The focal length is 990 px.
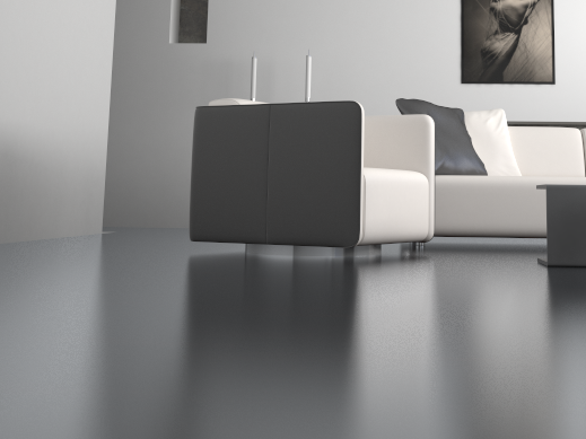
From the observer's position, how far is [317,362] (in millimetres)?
1593

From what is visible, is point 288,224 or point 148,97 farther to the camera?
point 148,97

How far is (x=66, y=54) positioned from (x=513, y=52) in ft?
11.8

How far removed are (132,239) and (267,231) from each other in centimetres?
166

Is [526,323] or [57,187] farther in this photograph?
[57,187]

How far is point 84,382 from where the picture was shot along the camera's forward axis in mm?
1431

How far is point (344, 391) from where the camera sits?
4.49 ft

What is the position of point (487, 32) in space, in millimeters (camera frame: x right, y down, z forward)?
(1549, -1474, 7766)

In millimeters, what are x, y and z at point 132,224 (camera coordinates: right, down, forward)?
(-1269, 20, 8199)

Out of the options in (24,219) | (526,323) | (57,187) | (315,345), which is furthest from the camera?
(57,187)

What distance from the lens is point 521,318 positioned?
218 cm

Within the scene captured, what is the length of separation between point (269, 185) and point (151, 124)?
3.93 m

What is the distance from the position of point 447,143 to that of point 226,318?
3667mm

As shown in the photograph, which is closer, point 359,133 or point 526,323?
point 526,323

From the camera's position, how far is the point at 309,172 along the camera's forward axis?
14.1 feet

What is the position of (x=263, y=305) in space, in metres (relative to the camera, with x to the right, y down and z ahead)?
(-0.07, 0.19, 2.42)

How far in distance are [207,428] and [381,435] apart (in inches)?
7.5

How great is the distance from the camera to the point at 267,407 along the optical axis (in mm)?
1261

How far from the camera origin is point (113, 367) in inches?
61.0

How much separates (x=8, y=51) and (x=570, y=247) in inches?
118

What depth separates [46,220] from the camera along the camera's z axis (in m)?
5.82

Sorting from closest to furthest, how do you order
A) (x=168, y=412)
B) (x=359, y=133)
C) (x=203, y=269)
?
(x=168, y=412) < (x=203, y=269) < (x=359, y=133)

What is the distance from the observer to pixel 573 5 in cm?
767
